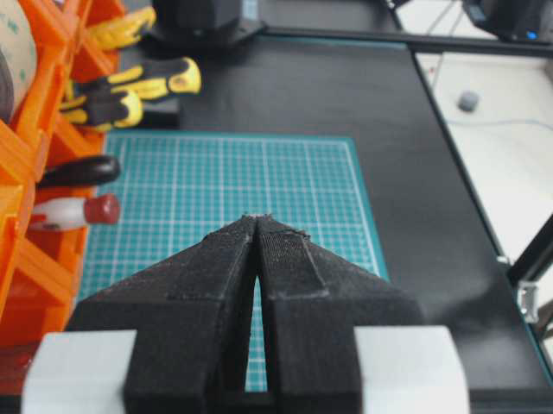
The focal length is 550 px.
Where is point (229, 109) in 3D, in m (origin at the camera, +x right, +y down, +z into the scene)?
(-0.048, -0.123, 0.718)

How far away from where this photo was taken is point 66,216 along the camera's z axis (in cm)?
33.5

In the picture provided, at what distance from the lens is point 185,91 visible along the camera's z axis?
43.0 centimetres

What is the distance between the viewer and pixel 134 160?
2.056 feet

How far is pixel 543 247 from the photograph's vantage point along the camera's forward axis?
0.500 meters

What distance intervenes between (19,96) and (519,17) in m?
0.857

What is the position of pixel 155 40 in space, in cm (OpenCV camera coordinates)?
(-15.9, -23.5, 78.9)

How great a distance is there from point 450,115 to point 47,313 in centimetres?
219.0

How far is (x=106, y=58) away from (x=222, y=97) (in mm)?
273

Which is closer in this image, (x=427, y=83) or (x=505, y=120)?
(x=427, y=83)

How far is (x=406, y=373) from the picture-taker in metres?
0.065

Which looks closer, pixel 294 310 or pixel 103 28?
pixel 294 310

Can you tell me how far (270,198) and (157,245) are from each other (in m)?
0.138

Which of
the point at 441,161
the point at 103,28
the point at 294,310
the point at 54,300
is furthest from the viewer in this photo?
the point at 441,161

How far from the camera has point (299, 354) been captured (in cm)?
6.8

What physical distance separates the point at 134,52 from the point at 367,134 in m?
0.345

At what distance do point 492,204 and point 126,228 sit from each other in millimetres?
1671

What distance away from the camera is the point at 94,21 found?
1.684ft

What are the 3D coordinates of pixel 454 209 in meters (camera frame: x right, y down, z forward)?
(0.219, 0.007, 0.641)

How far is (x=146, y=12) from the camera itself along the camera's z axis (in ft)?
1.611

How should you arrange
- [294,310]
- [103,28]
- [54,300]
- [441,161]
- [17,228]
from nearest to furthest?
[294,310], [17,228], [54,300], [103,28], [441,161]

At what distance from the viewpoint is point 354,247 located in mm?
578

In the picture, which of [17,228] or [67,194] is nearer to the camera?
[17,228]
